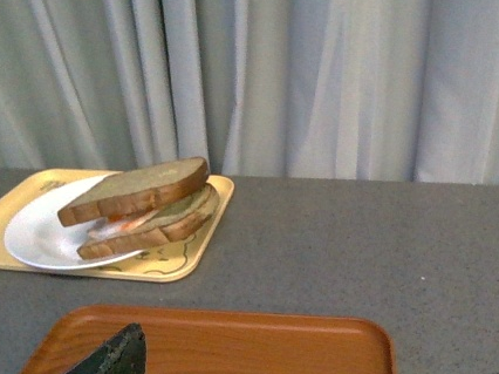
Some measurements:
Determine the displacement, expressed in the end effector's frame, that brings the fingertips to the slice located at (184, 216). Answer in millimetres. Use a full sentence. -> It's 126 millimetres left, 150 millimetres down and 339 millimetres forward in the gripper's frame.
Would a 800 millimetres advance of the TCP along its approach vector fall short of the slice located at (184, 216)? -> No.
